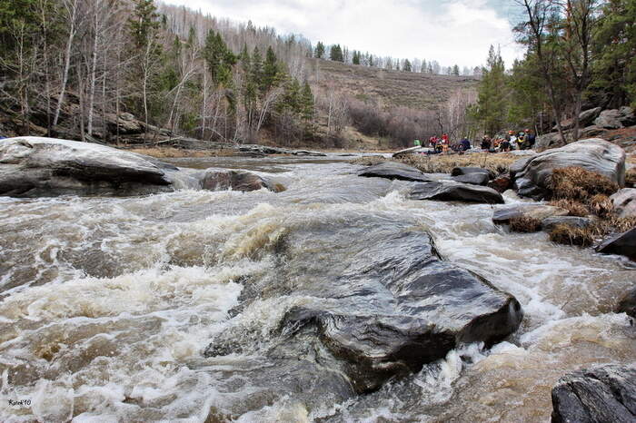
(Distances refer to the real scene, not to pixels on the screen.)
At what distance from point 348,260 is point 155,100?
3254 centimetres

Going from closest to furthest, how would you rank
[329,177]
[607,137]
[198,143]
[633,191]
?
[633,191], [329,177], [607,137], [198,143]

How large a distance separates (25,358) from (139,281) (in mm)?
1580

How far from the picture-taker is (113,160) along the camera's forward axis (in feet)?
31.7

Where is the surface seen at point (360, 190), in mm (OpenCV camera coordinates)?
(1240, -627, 10469)

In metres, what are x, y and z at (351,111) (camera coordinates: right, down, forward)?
(6.75, -20.45, 72.62)

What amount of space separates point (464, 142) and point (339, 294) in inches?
1043

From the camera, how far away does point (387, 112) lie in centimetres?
7756

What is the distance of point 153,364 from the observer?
3.09m

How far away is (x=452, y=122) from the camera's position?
6278cm

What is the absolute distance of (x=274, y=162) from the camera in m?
24.9

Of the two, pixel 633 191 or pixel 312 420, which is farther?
pixel 633 191

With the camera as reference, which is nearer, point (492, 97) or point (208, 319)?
point (208, 319)

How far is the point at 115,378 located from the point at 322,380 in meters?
1.68

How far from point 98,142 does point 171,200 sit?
2014 centimetres

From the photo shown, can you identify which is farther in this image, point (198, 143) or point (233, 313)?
point (198, 143)

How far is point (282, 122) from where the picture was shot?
179 feet

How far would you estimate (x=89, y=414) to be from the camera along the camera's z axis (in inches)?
99.7

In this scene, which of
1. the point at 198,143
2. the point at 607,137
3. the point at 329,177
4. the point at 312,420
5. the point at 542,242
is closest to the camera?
the point at 312,420

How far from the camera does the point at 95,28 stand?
76.5ft

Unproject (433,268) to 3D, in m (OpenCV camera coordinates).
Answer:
(1.36, 0.67, 4.18)

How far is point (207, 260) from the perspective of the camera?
5.34m

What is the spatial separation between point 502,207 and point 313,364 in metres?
6.99
